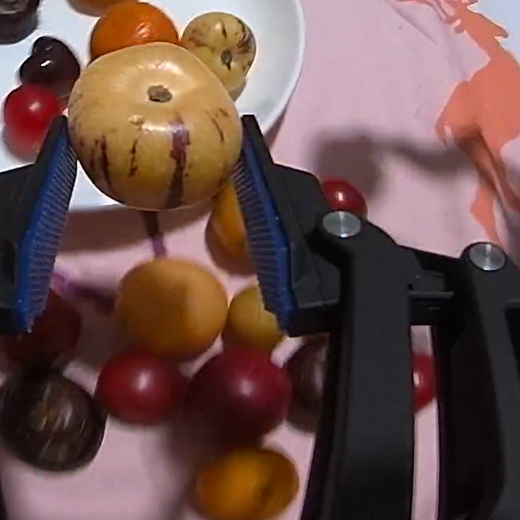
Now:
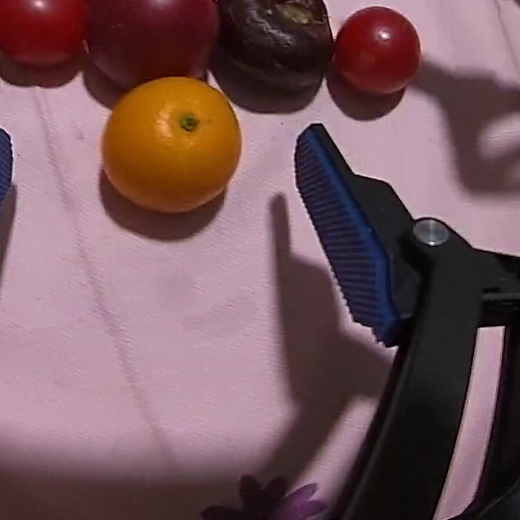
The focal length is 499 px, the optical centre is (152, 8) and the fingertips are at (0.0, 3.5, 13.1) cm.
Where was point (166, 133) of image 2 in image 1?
[247, 500]
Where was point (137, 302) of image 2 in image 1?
out of view
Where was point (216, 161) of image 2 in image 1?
[279, 505]
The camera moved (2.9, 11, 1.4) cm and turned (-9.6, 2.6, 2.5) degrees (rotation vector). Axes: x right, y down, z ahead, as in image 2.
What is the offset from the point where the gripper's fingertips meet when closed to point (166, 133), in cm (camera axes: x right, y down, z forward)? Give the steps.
In image 1: (247, 500)
Lens distortion: too large to triangulate
Estimated depth: about 11.0 cm
Right of the camera = (x - centre x) * depth / focal length = (166 - 152) * 11.0 / 499 = 0.3 cm
Down from the camera = (y - centre y) * depth / focal length = (133 - 8) * 11.0 / 499 = 2.8 cm
Offset = (right, down, depth) - fingertips = (0.3, 2.8, 11.0) - (0.0, 3.5, 13.1) = (0.3, -0.7, -2.1) cm
Is that point where the fingertips would close? maybe
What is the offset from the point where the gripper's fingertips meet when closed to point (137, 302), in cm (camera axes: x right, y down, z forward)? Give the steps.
In image 1: out of view, so can't triangulate
Estimated depth: about 11.1 cm
Right of the camera: about -0.4 cm
Down from the camera: about 7.5 cm
Offset = (right, down, depth) - fingertips = (-0.4, 7.5, 11.1) - (0.0, 3.5, 13.1) = (-0.4, 4.0, -2.0) cm
Is that point where the fingertips would close? no
